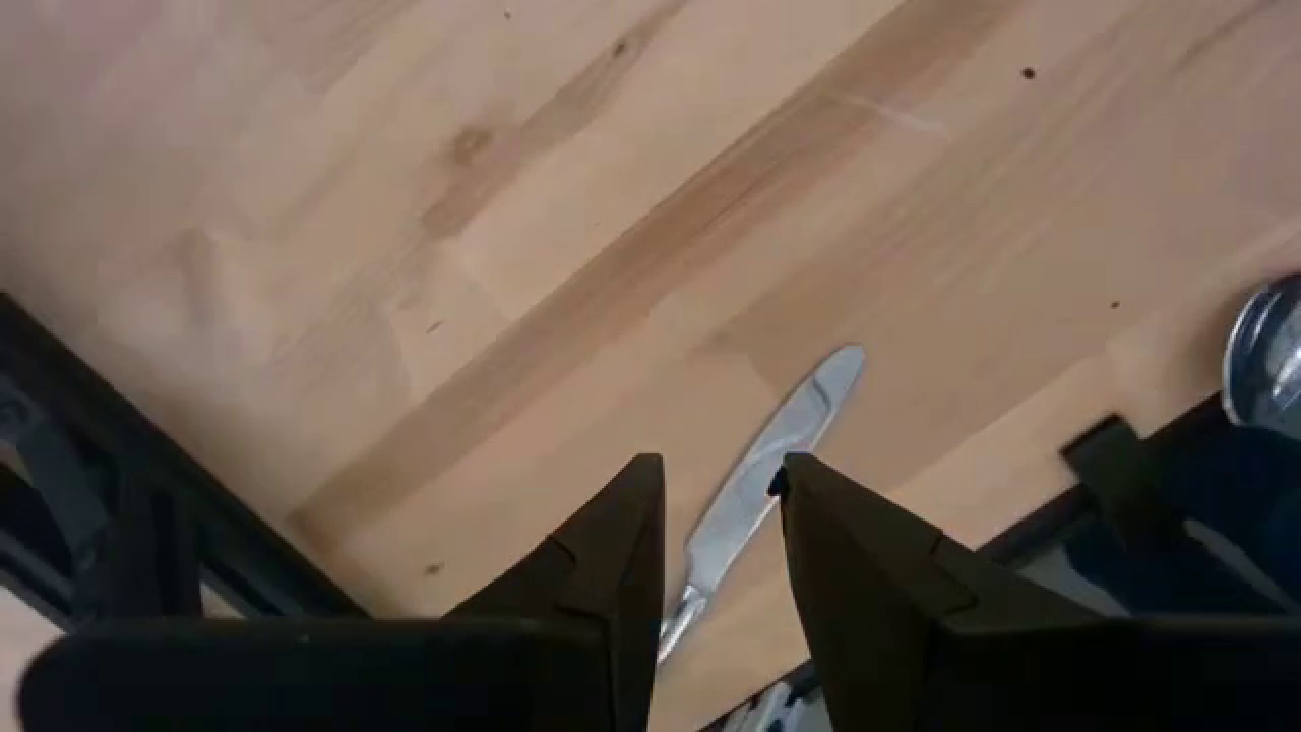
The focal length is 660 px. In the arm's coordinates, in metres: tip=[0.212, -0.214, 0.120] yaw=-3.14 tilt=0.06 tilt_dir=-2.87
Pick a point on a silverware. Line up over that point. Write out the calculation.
Silverware: at (742, 505)
Spot straight below the gripper: (664, 308)
Gap right in the image ≈ 0.030 m
Gap up in the image ≈ -0.078 m
Image right, in the arm's axes = (cos(yaw), sin(yaw)) = (cos(-3.14), sin(-3.14)) = (-1.000, -0.002)
Image up, in the arm's axes = (-sin(yaw), cos(yaw)) = (0.002, -1.000)
Move = gap right × image right + gap up × image up = 0.030 × (-1.000, -0.002) + (-0.078) × (0.002, -1.000) = (-0.030, 0.078) m
Target = tip + move = (0.212, -0.214) + (-0.030, 0.078) = (0.182, -0.136) m
Length of the move = √((-0.030)² + 0.078²) = 0.084 m
Lined up already (within 0.02 m)? 0.084 ≥ 0.02, so no
